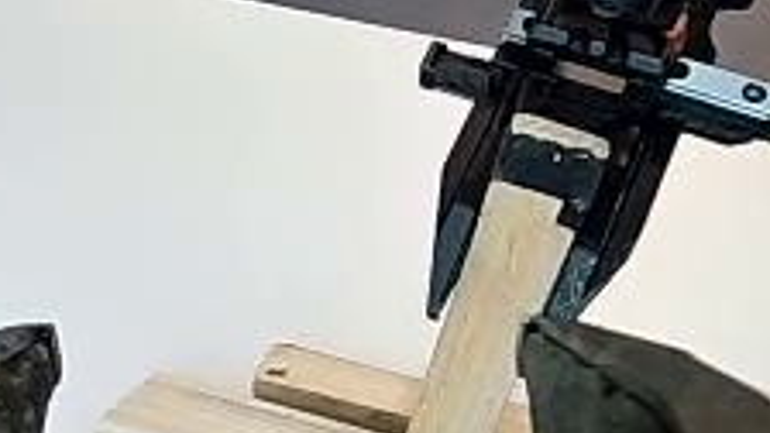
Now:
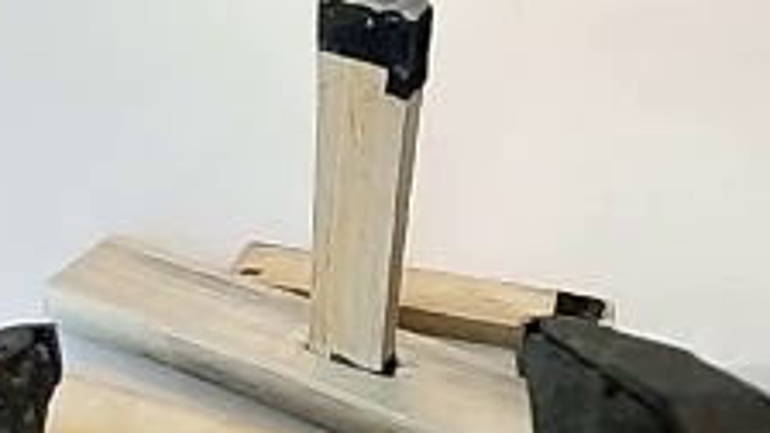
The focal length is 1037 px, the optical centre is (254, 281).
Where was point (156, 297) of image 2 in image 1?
[184, 392]
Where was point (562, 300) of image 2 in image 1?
hidden
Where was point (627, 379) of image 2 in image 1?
on the gripper
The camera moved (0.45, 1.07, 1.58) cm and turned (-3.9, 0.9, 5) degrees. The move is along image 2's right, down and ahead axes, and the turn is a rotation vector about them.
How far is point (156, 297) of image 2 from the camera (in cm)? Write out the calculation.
Same point in image 1: (184, 392)
Lens distortion: small
Corrected for the turn = (184, 392) rotated by (3.9, -0.9, -5) degrees = (175, 328)
Disparity in y = 328 − 297 = 31 px
Pixels from centre = 328 − 281 = 47 px
Depth = (focal length × move down − pixels from centre × move ahead) ÷ disparity = (1037 × 1.07 − 47 × 1.58) ÷ 31 = (1109.59 − 74.26) ÷ 31 = 1035.33 ÷ 31 = 33.4 cm
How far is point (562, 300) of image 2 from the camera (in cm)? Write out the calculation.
Same point in image 1: hidden, so can't triangulate
Estimated depth ≈ 34.8 cm
